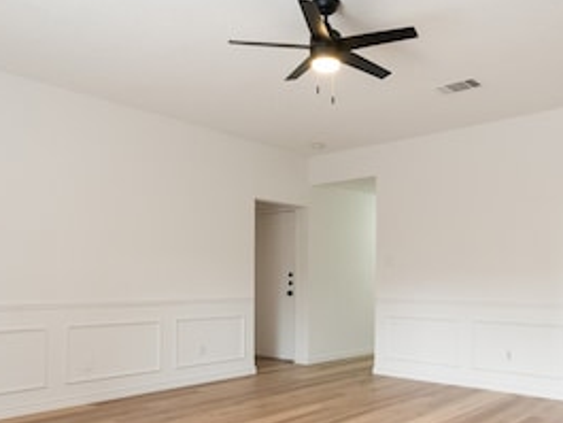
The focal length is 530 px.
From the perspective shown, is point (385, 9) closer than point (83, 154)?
Yes

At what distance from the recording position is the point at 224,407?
4.54 meters

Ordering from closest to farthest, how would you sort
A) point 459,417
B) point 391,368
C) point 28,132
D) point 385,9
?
point 385,9
point 459,417
point 28,132
point 391,368

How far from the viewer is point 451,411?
4166mm

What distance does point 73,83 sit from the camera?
4888mm

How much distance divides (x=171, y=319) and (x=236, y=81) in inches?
98.1

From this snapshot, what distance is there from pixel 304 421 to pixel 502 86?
3.21 m

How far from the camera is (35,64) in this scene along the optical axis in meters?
4.50

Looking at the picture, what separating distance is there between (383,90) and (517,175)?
1730mm

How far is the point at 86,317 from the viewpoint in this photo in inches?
194

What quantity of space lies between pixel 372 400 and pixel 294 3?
10.9ft

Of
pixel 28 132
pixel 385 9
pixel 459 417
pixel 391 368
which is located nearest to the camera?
pixel 385 9

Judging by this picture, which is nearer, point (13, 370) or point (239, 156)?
point (13, 370)

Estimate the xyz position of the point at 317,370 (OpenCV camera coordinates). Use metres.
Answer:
(0.48, 1.98, 6.23)

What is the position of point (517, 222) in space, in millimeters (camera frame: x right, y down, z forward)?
(2414, 126, 5086)

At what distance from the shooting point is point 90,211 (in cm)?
507

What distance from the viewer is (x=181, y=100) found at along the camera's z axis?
5167mm

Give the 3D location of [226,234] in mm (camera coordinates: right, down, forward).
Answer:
(-571, 313, 6128)

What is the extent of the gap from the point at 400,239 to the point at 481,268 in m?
1.07

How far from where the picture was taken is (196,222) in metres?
5.87

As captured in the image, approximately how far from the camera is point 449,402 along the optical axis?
176 inches

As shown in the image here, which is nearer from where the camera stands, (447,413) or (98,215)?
(447,413)

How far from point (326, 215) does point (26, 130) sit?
375cm
